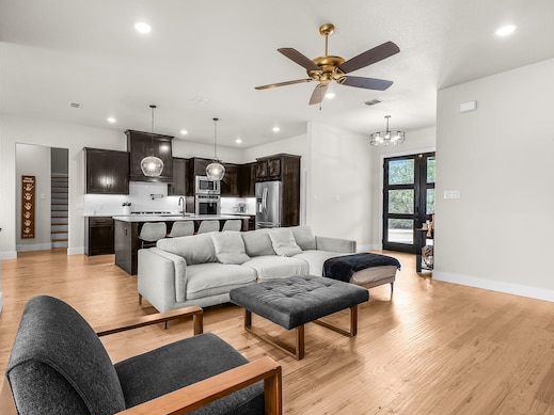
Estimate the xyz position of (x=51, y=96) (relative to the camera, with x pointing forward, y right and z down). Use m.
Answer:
(4.64, -3.70, -1.82)

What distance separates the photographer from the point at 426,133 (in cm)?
697

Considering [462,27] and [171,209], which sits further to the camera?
[171,209]

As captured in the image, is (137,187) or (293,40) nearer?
(293,40)

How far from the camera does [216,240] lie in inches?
139

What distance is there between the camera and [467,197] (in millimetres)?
4567

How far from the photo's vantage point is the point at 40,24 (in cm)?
275

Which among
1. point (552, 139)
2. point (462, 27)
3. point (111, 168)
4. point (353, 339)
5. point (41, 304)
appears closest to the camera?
point (41, 304)

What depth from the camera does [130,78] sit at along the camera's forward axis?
404 cm

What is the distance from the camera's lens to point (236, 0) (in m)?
2.58

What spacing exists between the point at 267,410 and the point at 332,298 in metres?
1.32

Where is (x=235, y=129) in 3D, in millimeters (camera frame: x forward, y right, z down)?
(7013, -1007, -1839)

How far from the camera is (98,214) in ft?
21.4

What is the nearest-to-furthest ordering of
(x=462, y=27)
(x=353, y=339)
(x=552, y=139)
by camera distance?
(x=353, y=339) → (x=462, y=27) → (x=552, y=139)

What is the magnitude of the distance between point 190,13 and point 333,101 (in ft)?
10.1

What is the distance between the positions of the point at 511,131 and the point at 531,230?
1.30 meters

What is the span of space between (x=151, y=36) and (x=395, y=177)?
6.30 m

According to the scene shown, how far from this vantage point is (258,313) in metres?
2.30

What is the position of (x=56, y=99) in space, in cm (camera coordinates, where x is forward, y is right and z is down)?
(478, -373, -182)

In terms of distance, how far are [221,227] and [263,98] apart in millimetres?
2766

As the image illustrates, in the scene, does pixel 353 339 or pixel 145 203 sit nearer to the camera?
pixel 353 339

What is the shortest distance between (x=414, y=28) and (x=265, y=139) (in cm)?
531

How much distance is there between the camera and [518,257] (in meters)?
4.12
